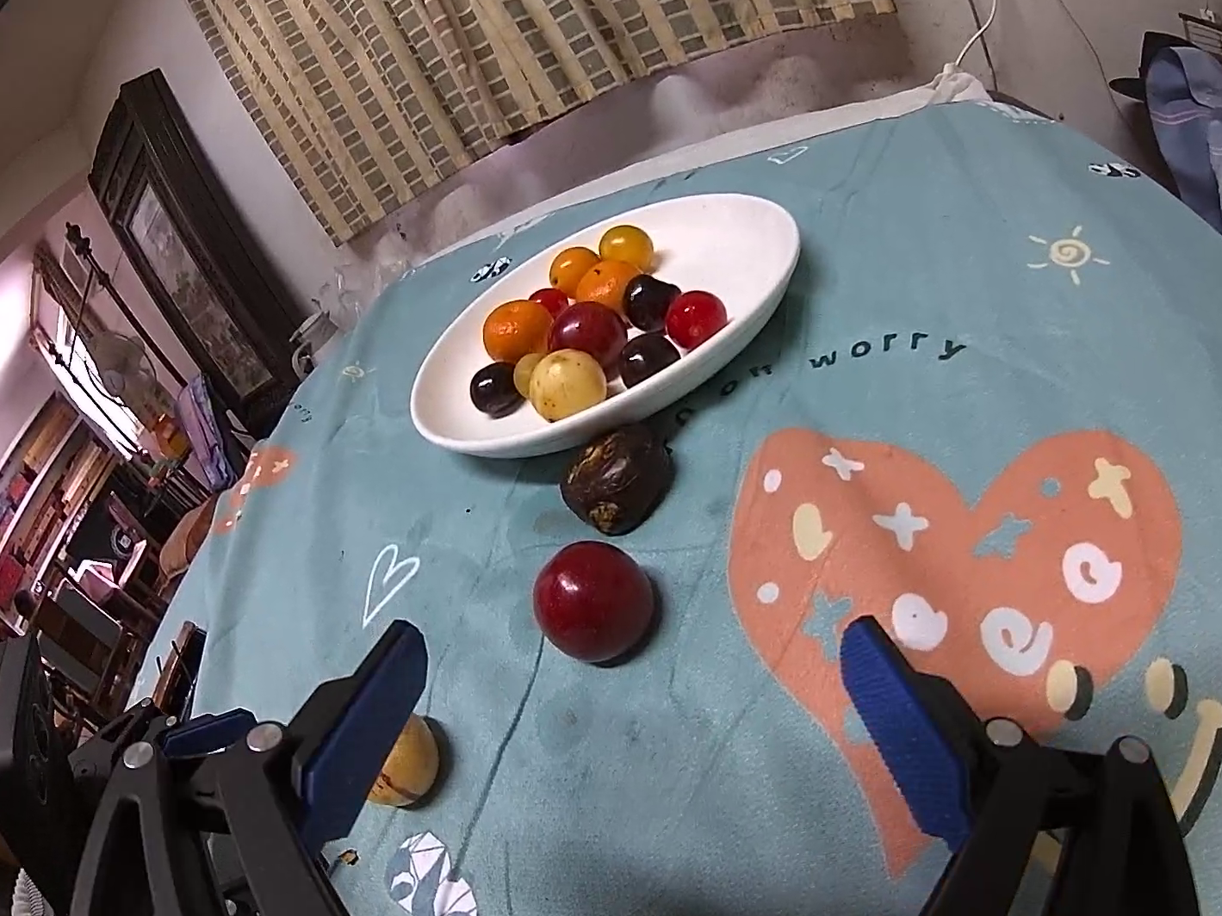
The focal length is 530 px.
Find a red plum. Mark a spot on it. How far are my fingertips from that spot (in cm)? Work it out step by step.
Where the fingertips would meet: at (642, 623), depth ≈ 12.9 cm
Red plum: at (593, 613), depth ≈ 15.4 cm
Ahead = object depth − fingertip depth = 15.4 − 12.9 = 2.5 cm
Right of the fingertips ≈ -1.4 cm
Down from the fingertips ≈ 0.4 cm
Total distance = √(ahead² + right² + down²) = √(2.5² + (-1.4)² + 0.4²) = 2.9 cm
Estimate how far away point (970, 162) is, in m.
0.262
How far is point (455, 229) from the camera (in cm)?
121.1
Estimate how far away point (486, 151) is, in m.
0.906
